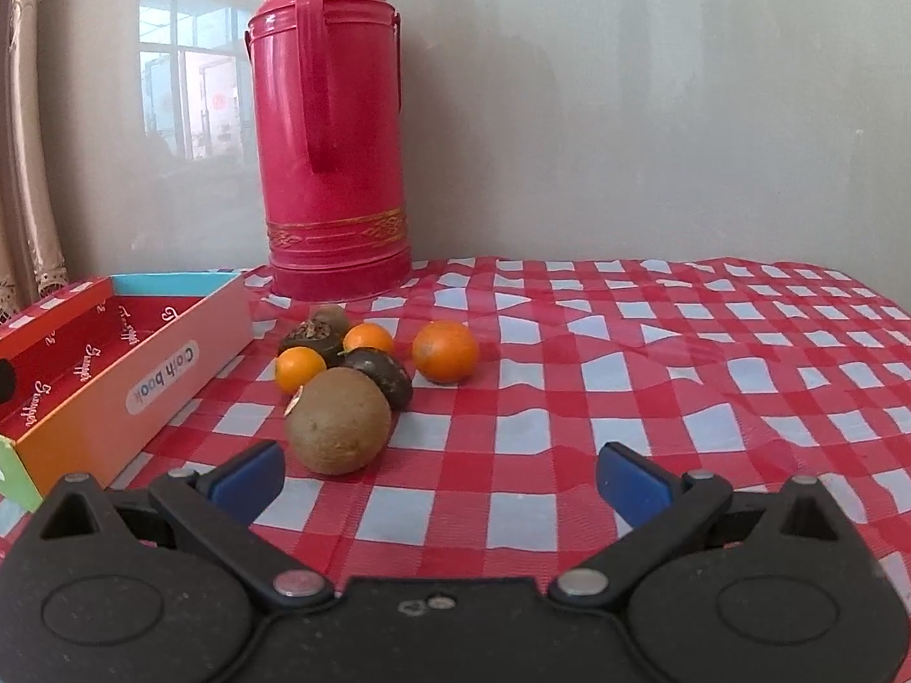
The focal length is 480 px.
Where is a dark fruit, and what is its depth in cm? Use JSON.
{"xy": [377, 364], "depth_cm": 25.9}
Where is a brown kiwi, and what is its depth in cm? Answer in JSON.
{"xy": [337, 428], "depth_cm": 21.2}
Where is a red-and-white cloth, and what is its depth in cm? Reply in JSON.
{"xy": [753, 373], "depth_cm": 27.7}
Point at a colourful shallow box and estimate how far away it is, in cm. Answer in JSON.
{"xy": [90, 340], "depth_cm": 35.3}
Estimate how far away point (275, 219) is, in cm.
43.1
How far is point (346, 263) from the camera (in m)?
0.431
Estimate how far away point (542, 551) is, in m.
0.177
